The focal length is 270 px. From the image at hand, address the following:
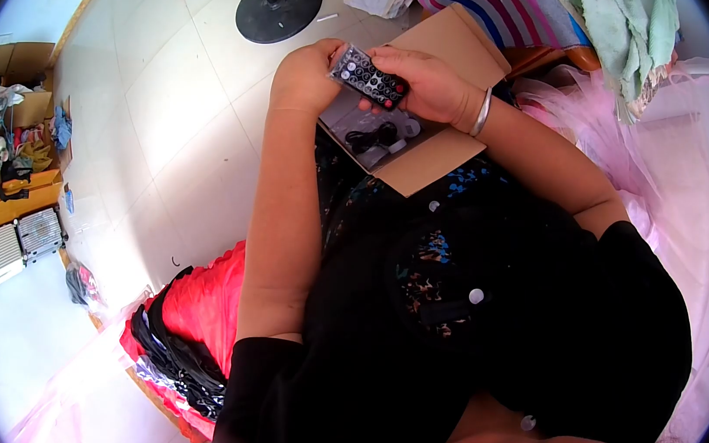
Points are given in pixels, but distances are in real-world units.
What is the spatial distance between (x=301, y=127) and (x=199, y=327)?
74.5 centimetres

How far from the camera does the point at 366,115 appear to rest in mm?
413

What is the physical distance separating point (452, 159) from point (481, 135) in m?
0.045

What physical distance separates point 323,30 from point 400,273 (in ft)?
3.230

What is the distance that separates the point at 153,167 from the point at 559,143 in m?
1.542

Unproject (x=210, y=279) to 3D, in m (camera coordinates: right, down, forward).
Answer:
(-0.410, 0.163, 0.671)

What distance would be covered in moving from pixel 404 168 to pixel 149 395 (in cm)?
310.4

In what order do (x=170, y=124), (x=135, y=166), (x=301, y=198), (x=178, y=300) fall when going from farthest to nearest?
1. (x=135, y=166)
2. (x=170, y=124)
3. (x=178, y=300)
4. (x=301, y=198)

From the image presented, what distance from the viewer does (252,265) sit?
24.5 cm

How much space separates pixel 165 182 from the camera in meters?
1.098

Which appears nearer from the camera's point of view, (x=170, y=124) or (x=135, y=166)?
(x=170, y=124)

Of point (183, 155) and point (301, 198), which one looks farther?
point (183, 155)

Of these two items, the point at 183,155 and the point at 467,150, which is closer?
the point at 467,150

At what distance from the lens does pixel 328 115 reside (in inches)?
16.05

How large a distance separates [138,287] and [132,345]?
654 millimetres

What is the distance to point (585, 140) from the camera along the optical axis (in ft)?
1.287

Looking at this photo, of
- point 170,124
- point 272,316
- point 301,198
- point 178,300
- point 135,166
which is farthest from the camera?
point 135,166

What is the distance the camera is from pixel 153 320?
751 millimetres

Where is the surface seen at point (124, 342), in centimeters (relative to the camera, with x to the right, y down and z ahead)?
(-110.3, 57.8, 82.2)

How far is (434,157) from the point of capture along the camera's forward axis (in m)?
0.285

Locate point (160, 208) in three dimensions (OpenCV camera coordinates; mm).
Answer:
(-1023, -75, 1146)

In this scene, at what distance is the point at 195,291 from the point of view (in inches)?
26.90

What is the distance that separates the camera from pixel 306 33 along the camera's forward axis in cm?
82.0
